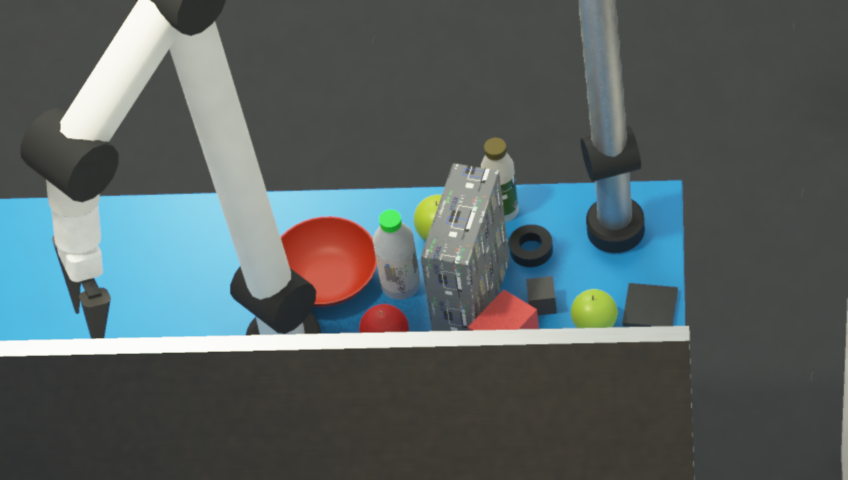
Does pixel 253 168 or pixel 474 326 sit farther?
pixel 474 326

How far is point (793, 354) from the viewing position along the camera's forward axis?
477.5 centimetres

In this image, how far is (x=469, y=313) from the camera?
151.82 inches

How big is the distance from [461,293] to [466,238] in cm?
8.0

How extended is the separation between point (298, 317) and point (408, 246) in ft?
0.607

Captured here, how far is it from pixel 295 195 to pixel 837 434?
1086mm

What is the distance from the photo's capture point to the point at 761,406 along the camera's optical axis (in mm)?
4719

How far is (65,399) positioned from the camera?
3325 mm

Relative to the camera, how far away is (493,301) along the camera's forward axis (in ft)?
12.702

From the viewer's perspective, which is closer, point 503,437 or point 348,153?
point 503,437

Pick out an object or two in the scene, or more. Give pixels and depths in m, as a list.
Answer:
- tile (649, 305): 3.937 m

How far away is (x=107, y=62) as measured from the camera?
3.344 meters

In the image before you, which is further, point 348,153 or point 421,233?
point 348,153

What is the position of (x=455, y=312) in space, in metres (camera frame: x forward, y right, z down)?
(3.864, 0.042, 0.097)

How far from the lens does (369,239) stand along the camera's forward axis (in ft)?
13.168

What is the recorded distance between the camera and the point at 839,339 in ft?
15.696

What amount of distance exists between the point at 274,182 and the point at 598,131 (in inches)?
53.69

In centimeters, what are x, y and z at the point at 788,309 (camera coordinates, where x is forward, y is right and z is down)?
(483.0, 61.2, 11.7)
